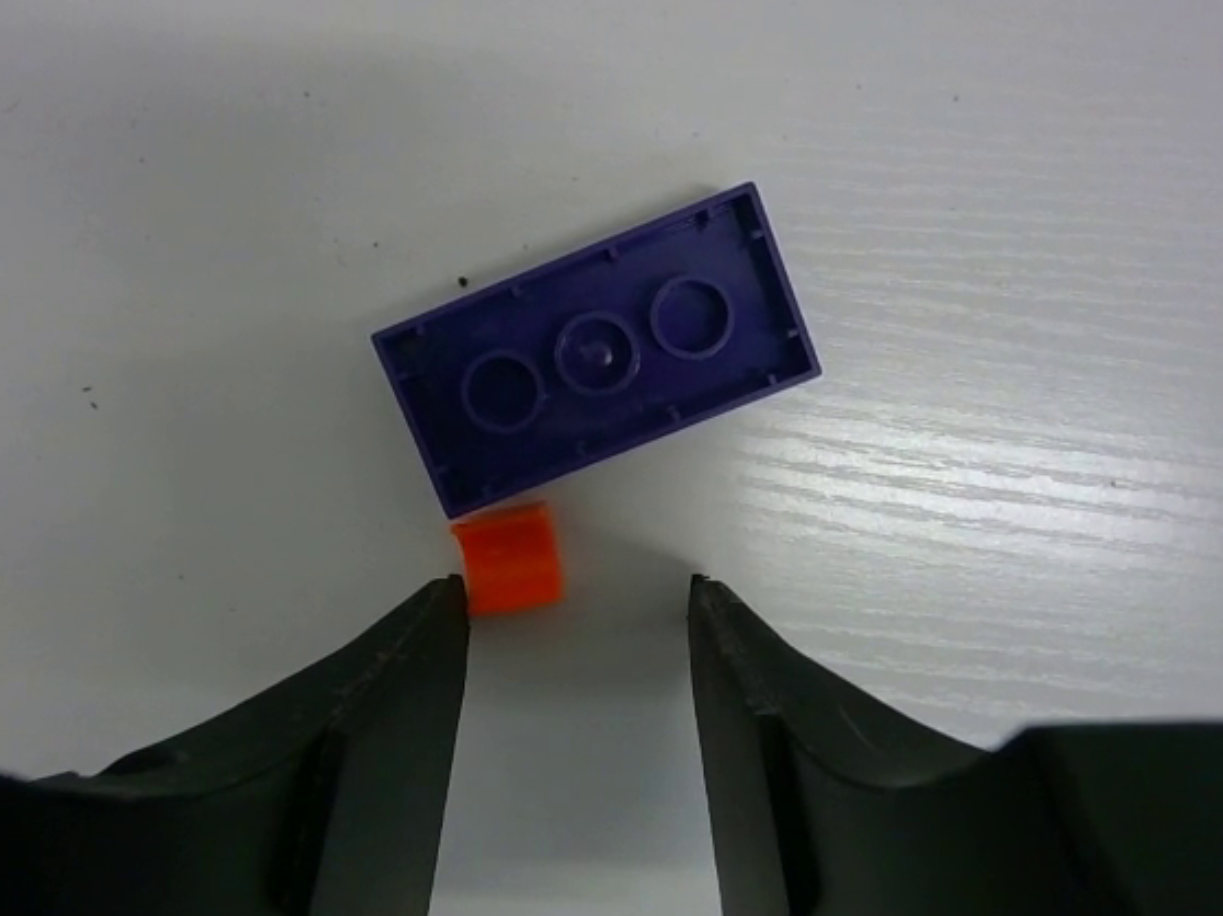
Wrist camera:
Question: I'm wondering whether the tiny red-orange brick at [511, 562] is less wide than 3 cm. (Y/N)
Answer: Y

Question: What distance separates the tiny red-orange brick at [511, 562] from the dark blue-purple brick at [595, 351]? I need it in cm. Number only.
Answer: 3.8

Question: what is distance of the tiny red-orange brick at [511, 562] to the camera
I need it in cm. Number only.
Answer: 14.4

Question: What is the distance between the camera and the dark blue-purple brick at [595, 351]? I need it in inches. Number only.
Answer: 5.5

